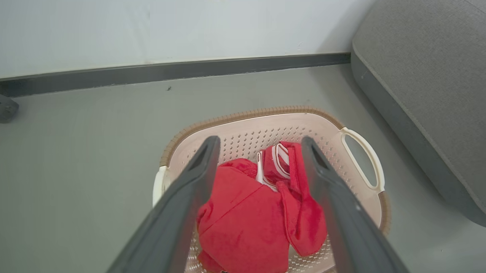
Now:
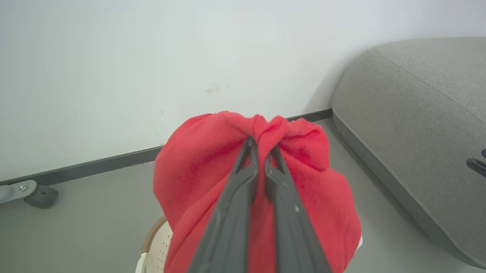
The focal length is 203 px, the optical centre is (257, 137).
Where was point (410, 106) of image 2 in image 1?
[459, 39]
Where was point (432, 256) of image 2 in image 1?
[439, 217]
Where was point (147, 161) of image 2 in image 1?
[130, 83]
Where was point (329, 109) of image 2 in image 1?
[347, 52]
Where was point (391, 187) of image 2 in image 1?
[409, 140]
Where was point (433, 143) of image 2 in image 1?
[478, 86]
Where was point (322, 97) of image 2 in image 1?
[340, 37]
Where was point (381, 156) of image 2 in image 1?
[406, 103]
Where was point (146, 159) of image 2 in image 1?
[128, 80]
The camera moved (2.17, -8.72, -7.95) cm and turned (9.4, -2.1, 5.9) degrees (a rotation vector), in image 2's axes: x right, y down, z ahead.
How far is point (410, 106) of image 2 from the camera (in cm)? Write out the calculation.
Same point in image 1: (459, 39)
Lens distortion: too large to triangulate
Estimated depth ≈ 43.6 cm
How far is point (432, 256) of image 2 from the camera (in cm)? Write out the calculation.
Same point in image 1: (439, 217)
Lens distortion: too large to triangulate
Estimated depth ≈ 48.4 cm
